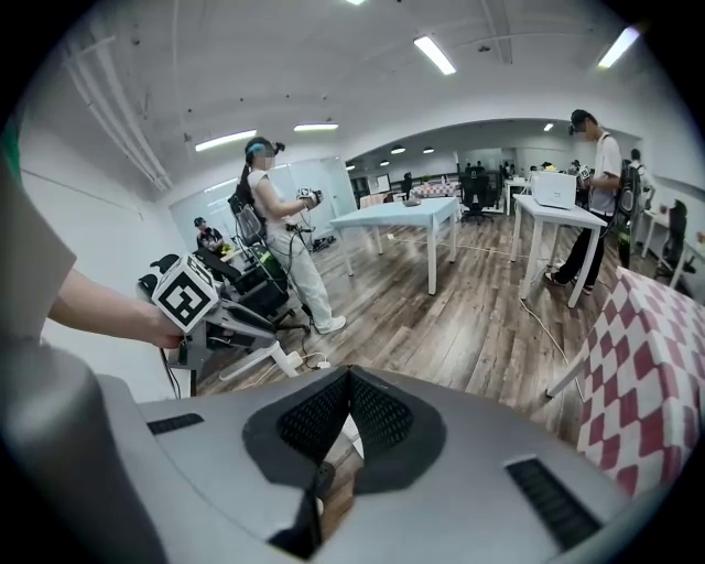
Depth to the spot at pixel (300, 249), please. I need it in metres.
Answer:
1.14 m
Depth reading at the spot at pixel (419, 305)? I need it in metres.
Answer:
1.40 m
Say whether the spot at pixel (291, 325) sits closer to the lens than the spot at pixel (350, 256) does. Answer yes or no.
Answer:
Yes
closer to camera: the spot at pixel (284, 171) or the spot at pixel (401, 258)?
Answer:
The spot at pixel (401, 258)
